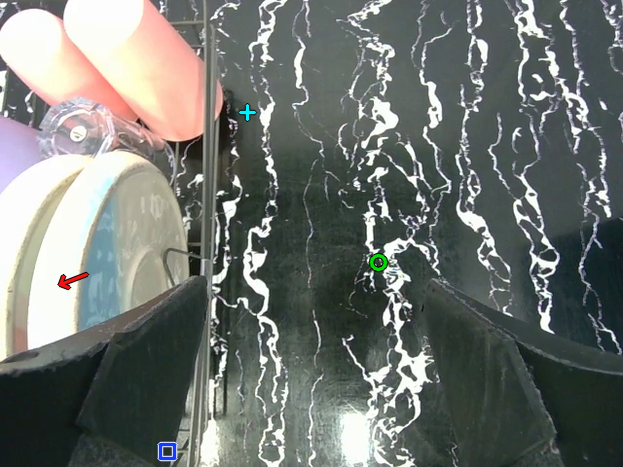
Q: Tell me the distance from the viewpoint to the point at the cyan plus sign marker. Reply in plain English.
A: Close to 41.3 centimetres.
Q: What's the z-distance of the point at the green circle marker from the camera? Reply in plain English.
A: 37.4 centimetres from the camera.
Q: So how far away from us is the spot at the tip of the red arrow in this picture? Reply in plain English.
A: It's about 17.9 centimetres away.
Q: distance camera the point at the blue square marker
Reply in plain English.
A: Maybe 11.3 centimetres.
